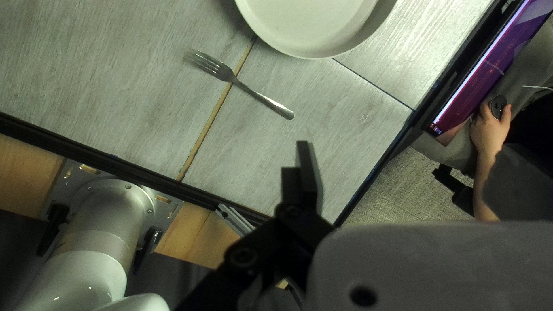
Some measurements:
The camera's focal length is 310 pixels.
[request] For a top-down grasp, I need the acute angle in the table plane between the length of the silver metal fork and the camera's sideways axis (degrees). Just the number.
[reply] 33
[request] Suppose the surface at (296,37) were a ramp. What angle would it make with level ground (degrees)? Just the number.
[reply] 3
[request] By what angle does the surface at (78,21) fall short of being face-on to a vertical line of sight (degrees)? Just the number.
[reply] 0
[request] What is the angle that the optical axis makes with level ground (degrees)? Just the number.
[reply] 63
